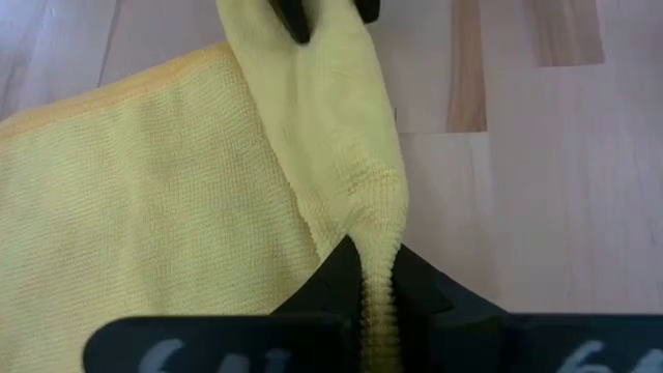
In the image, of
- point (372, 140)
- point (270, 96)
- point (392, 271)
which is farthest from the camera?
point (270, 96)

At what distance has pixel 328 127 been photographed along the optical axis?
113 millimetres

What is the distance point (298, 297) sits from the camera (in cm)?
6.4

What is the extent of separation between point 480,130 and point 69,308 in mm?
174

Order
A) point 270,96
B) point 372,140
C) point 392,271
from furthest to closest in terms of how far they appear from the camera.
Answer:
point 270,96, point 372,140, point 392,271

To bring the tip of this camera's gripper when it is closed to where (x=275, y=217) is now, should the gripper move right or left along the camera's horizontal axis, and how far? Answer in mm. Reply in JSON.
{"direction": "left", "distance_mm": 32}

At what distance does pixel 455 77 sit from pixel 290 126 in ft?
0.225

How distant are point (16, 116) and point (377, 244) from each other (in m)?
0.185

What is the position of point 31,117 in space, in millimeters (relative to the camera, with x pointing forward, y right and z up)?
(156, -143, 34)

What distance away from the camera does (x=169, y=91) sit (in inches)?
5.79

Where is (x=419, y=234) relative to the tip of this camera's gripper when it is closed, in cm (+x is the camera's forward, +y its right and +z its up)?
(1.1, 2.0, 0.3)

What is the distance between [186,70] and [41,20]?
0.344 feet

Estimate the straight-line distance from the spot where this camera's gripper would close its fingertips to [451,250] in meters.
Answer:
0.032

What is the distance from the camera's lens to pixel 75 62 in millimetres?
167

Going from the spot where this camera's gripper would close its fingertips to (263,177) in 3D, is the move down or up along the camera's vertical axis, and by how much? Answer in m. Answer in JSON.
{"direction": "up", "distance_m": 0.024}

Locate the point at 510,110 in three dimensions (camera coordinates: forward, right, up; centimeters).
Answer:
(12.6, 6.7, 3.0)

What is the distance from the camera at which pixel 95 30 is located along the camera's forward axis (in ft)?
0.559

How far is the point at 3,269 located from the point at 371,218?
15.6 centimetres

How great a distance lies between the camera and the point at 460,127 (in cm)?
12.8

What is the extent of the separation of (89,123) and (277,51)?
0.094 metres

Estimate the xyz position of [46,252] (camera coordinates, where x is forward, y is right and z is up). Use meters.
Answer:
(0.138, -0.120, -0.026)

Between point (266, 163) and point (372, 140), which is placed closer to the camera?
point (372, 140)

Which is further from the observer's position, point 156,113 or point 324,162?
point 156,113

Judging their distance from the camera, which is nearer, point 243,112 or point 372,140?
point 372,140

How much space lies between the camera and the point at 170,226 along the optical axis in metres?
0.132

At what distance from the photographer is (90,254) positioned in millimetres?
135

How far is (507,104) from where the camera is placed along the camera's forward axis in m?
0.127
